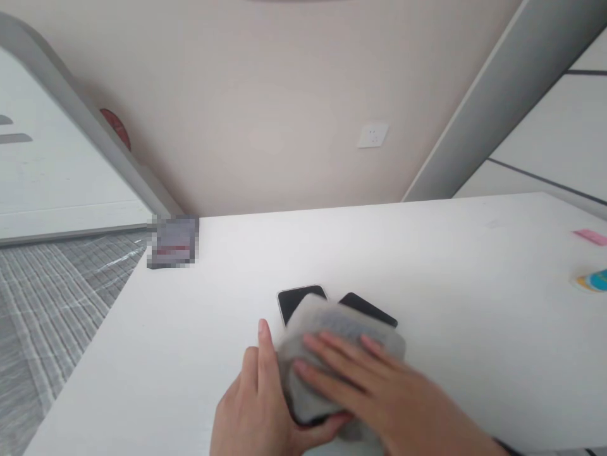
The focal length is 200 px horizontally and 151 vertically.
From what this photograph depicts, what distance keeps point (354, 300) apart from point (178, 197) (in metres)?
0.734

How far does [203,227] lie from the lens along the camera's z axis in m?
0.424

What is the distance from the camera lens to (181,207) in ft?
2.364

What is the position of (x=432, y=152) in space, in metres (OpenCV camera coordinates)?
(0.470, -0.367, 0.792)

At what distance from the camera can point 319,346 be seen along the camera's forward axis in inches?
8.76

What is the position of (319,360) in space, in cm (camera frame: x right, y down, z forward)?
(1.6, 18.7, 21.2)

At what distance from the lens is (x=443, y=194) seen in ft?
2.653

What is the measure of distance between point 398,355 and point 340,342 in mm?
64

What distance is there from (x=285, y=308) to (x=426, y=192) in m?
0.842

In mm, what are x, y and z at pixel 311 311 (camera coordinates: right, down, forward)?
(10, 146, 265)

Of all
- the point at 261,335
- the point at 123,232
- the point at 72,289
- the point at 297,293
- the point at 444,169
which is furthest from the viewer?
the point at 444,169

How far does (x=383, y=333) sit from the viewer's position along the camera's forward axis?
0.244 meters

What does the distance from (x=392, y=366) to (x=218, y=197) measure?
0.756 m

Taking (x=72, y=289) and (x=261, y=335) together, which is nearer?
(x=261, y=335)

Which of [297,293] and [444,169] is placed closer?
[297,293]

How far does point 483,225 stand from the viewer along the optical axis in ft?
1.413

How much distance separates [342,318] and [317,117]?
2.455 ft

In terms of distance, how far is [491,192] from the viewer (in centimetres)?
114.8

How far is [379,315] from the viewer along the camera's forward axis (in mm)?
265

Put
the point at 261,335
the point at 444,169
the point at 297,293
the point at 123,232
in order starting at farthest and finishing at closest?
the point at 444,169 > the point at 123,232 > the point at 297,293 > the point at 261,335

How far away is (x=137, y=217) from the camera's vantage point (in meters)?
0.585

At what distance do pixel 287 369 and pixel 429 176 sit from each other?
0.918 metres
